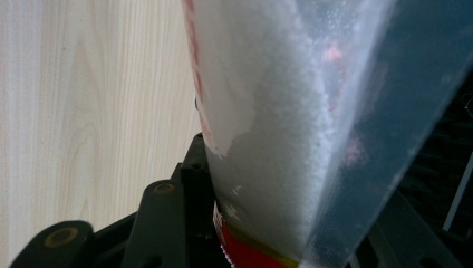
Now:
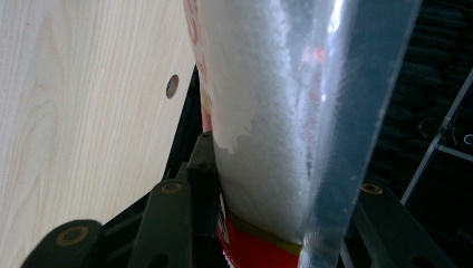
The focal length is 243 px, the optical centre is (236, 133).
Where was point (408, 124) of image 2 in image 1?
[451, 107]
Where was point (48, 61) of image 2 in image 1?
[85, 84]
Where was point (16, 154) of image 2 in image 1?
[64, 179]
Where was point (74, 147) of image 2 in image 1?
[115, 168]
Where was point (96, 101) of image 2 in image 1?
[131, 119]
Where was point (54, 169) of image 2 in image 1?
[99, 191]
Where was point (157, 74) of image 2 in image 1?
[185, 86]
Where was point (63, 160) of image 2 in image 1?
[106, 181]
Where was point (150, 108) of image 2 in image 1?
[181, 122]
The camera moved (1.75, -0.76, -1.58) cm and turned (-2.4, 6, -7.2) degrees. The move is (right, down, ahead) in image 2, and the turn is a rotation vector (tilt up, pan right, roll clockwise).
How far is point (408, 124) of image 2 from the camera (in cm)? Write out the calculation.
Same point in image 1: (451, 107)
Lens distortion: small
Corrected for the turn = (451, 107) rotated by (2.4, -6, 7.2) degrees = (412, 123)
Disparity in x = 412 - 408 = 4 px, too small to triangulate
Depth ≈ 182.4 cm
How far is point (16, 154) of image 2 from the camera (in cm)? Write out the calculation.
Same point in image 1: (64, 179)
Lens distortion: small
Corrected for the turn = (64, 179) rotated by (2.4, -6, 7.2) degrees = (19, 147)
Disparity in y = 147 - 154 = -7 px, too small to triangulate
Depth ≈ 22.1 cm
